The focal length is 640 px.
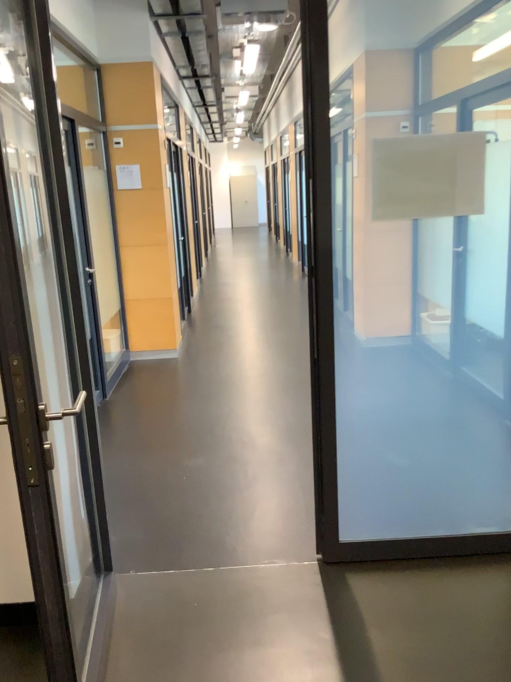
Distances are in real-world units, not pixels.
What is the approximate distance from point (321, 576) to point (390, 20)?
2119 mm

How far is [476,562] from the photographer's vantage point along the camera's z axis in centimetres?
265

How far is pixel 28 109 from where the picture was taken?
6.97 feet

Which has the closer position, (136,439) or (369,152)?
(369,152)

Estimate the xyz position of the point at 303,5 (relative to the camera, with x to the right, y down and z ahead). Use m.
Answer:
(0.17, -1.16, 2.19)

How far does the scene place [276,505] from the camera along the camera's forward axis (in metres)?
3.18

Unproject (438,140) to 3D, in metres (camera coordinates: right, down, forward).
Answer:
(0.66, -0.73, 2.31)

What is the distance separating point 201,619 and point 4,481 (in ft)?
2.91

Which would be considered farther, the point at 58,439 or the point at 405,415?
the point at 405,415

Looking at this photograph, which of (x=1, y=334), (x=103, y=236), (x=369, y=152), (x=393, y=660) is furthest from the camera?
(x=103, y=236)

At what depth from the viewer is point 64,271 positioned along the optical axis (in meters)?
2.24

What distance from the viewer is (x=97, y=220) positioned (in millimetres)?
4855

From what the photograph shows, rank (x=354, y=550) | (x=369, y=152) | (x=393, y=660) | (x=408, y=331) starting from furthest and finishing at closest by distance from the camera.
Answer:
(x=354, y=550) → (x=408, y=331) → (x=369, y=152) → (x=393, y=660)

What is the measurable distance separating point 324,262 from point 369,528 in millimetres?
1219

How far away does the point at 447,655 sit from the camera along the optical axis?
2.14 metres

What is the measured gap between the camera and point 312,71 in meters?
2.20

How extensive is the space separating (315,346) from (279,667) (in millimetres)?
1125

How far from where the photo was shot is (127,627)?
7.66 ft

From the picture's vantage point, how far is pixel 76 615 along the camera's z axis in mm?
2319

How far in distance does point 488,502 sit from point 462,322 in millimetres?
1079

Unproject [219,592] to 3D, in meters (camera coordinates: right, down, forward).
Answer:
(-0.14, 0.99, 2.53)

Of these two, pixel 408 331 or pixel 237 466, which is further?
pixel 237 466

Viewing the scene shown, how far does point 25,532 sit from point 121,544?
1.36 m
